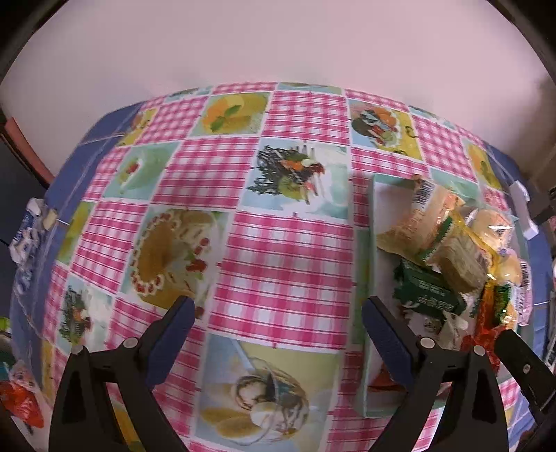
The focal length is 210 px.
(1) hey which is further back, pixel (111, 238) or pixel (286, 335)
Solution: pixel (111, 238)
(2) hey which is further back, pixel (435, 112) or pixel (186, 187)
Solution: pixel (435, 112)
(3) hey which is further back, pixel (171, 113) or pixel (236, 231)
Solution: pixel (171, 113)
